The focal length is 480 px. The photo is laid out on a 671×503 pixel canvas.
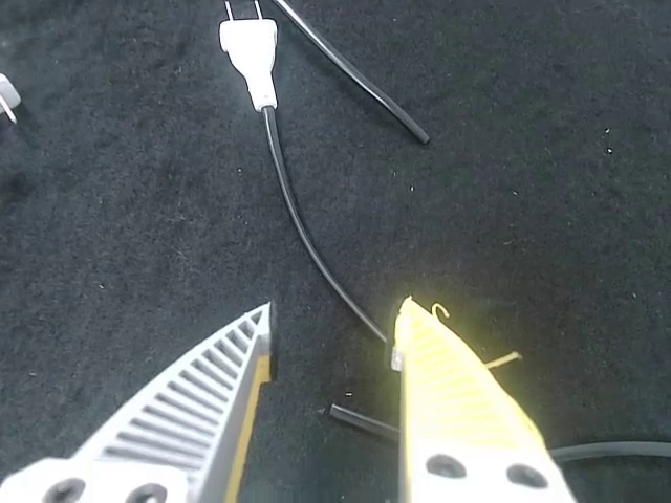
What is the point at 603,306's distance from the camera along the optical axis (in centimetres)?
18.7

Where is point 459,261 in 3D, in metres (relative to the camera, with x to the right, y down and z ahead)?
(0.053, 0.007, 0.186)

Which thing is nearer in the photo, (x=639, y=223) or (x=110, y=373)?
(x=110, y=373)

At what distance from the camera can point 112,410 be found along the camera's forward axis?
0.15m

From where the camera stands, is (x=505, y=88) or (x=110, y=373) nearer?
(x=110, y=373)

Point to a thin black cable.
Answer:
(304,236)

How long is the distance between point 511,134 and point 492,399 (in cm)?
15.3

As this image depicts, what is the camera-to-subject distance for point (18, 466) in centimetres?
14.6

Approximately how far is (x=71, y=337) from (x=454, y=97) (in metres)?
0.18

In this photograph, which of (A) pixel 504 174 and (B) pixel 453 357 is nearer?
(B) pixel 453 357

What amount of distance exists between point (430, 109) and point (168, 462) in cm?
17.6

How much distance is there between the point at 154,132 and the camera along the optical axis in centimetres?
18.7

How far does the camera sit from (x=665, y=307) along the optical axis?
0.622 feet

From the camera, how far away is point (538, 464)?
73 mm

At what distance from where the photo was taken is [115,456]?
7.7 centimetres

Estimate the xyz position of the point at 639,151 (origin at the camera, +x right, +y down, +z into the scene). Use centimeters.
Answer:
(14.1, -4.2, 21.4)

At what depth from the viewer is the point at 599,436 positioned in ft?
0.56

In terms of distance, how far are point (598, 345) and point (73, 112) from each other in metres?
0.22
